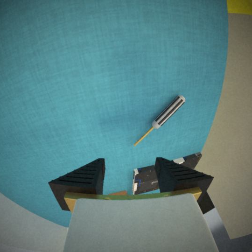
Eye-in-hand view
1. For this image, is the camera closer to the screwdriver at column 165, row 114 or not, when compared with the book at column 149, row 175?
yes
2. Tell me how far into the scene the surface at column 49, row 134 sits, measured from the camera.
Seen from the camera, the surface at column 49, row 134 lies at a depth of 20 cm.
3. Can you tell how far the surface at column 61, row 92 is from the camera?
Relative to the camera, the surface at column 61, row 92 sits at a depth of 16 cm.
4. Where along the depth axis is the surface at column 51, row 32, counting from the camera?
The surface at column 51, row 32 sits 11 cm from the camera.
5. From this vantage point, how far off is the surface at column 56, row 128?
The surface at column 56, row 128 is at a depth of 19 cm.
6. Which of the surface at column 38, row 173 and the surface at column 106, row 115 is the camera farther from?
Out of the surface at column 38, row 173 and the surface at column 106, row 115, the one further from the camera is the surface at column 38, row 173.
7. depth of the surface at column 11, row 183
The surface at column 11, row 183 has a depth from the camera of 26 cm.
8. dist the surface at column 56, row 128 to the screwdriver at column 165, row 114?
The screwdriver at column 165, row 114 lies at a distance from the surface at column 56, row 128 of about 18 cm.
